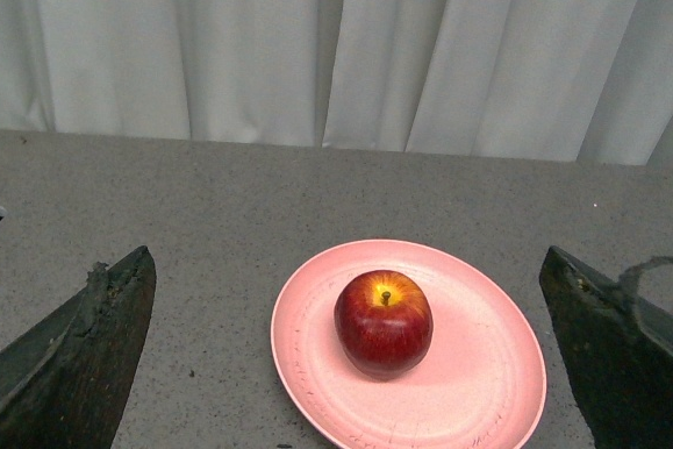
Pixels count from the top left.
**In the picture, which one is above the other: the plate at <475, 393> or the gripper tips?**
In the picture, the gripper tips are above the plate at <475, 393>.

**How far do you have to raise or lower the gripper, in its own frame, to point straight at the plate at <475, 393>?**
Move 27 centimetres down.

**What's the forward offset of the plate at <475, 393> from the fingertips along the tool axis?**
16 centimetres more.

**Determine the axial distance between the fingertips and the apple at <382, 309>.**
Close to 18 centimetres.

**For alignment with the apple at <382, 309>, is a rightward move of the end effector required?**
Yes

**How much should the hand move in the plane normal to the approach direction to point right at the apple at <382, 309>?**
It's 5 centimetres right and 20 centimetres down in the gripper's frame.

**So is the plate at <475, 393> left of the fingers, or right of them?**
Should be right.

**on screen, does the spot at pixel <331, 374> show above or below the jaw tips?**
The spot at pixel <331, 374> appears below the jaw tips in the photo.

